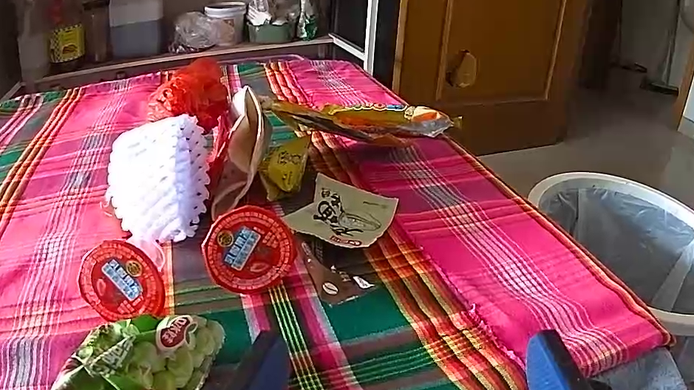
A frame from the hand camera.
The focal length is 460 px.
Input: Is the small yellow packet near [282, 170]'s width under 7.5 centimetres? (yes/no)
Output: Yes
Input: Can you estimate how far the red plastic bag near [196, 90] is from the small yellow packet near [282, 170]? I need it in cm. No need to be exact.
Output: 8 centimetres
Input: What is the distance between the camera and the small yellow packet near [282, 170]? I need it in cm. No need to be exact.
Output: 29 centimetres
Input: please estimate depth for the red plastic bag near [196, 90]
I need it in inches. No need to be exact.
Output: 11 inches
